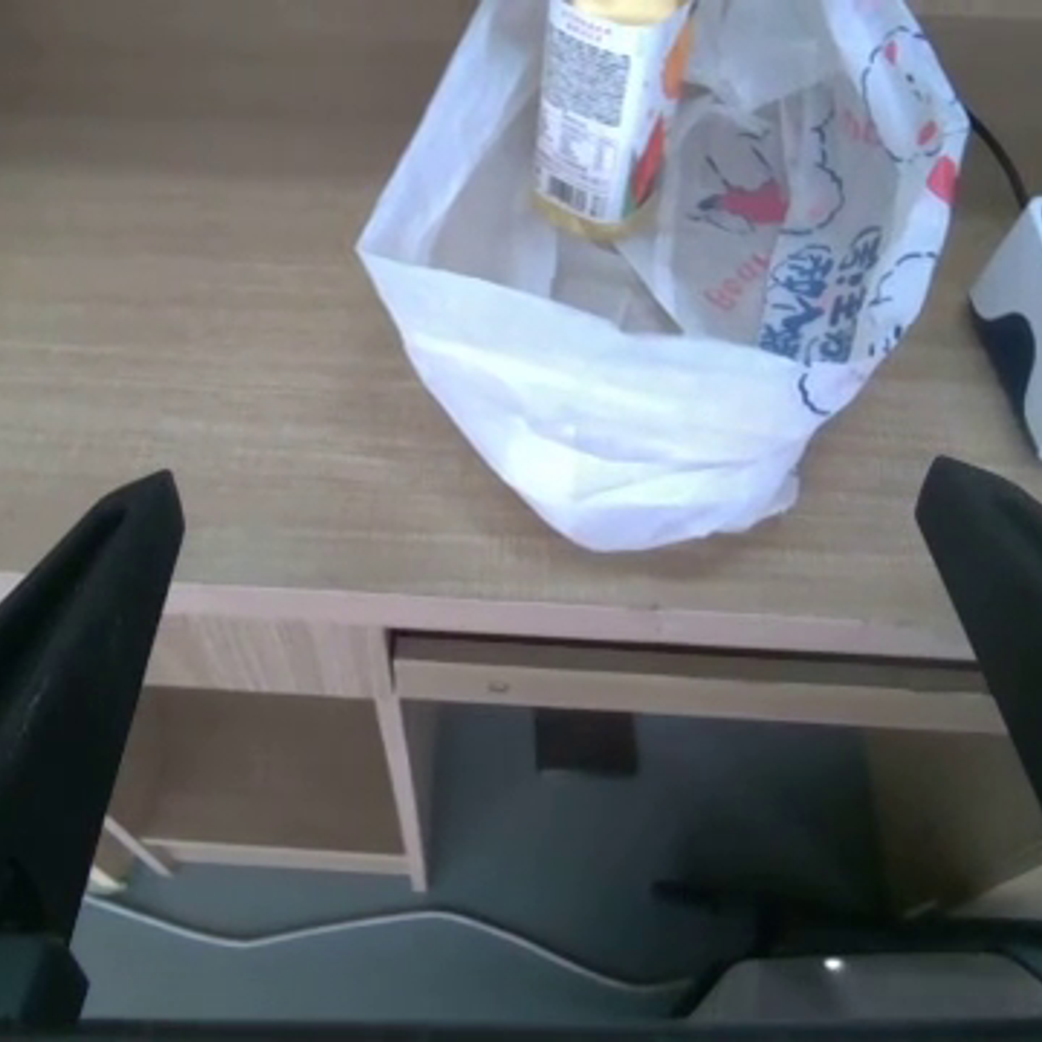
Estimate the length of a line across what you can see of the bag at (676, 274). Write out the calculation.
Real span ≈ 22.9 cm
Endpoints: (371, 274), (930, 274)
Span in the image = 930 − 371 = 559 px
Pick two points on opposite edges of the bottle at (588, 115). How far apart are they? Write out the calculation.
Real span ≈ 6.1 cm
Endpoints: (542, 111), (666, 123)
Span in the image = √((666 − 542)² + (123 − 111)²) = 125 px
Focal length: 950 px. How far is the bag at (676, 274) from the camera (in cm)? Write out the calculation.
Distance = focal length × real span ÷ span in the image = 950 × 22.9 ÷ 559 = 38.9 cm
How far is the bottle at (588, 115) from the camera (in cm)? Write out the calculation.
Distance = focal length × real span ÷ span in the image = 950 × 6.1 ÷ 125 = 46.4 cm
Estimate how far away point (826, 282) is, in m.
0.469
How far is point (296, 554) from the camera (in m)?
0.402
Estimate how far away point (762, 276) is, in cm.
48.9
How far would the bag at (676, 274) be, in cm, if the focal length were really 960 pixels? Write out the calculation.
Distance = focal length × real span ÷ span in the image = 960 × 22.9 ÷ 559 = 39.3 cm
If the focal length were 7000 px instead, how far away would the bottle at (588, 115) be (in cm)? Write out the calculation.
Distance = focal length × real span ÷ span in the image = 7000 × 6.1 ÷ 125 = 341.6 cm
